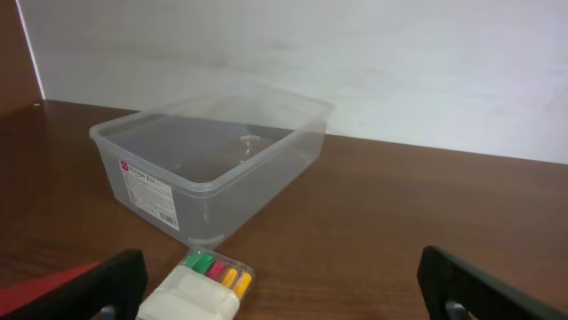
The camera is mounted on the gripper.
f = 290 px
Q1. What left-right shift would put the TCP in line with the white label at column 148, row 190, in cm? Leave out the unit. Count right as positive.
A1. -13.8

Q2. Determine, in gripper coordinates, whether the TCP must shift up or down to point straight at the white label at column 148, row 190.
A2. down

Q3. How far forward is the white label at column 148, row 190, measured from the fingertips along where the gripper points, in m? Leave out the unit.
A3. 0.178

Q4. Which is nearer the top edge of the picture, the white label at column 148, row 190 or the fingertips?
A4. The white label at column 148, row 190.

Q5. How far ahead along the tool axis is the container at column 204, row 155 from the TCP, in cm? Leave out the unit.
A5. 37.6

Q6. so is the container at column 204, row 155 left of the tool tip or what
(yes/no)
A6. Yes.

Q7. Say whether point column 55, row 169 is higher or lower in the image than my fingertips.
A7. Higher.

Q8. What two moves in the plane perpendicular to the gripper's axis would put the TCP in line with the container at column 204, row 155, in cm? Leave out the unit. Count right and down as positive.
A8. -13.7, 13.6

